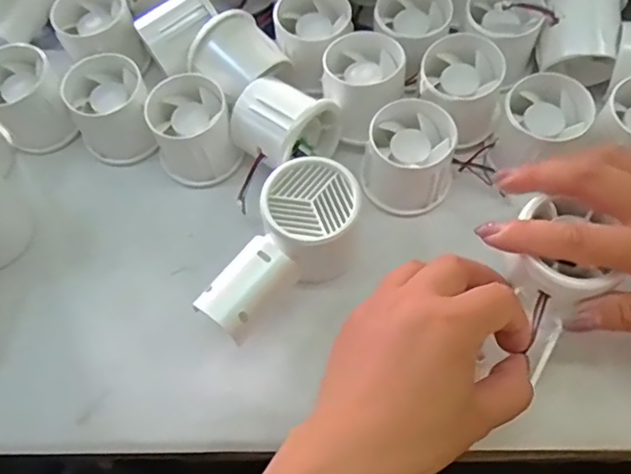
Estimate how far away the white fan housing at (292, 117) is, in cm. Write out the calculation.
Edge pixels: (230, 122), (341, 123)
Physical size ≈ 7.1 cm
Apparent size = √((341 - 230)² + (123 - 122)²) = 111 px
Focal length ≈ 590 px
Distance from the camera = focal length · physical size / apparent size = 590 · 7.1 / 111 = 37.7 cm
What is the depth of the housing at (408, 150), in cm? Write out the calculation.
Edge pixels: (408, 98), (408, 216)
Physical size ≈ 7.4 cm
Apparent size = 216 - 98 = 118 px
Distance from the camera = focal length · physical size / apparent size = 590 · 7.4 / 118 = 37.0 cm
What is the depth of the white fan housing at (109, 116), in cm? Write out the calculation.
Edge pixels: (86, 57), (139, 161)
Physical size ≈ 7.8 cm
Apparent size = √((139 - 86)² + (161 - 57)²) = 117 px
Distance from the camera = focal length · physical size / apparent size = 590 · 7.8 / 117 = 39.3 cm
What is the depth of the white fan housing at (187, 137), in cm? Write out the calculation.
Edge pixels: (174, 75), (212, 185)
Physical size ≈ 7.7 cm
Apparent size = √((212 - 174)² + (185 - 75)²) = 116 px
Distance from the camera = focal length · physical size / apparent size = 590 · 7.7 / 116 = 39.2 cm
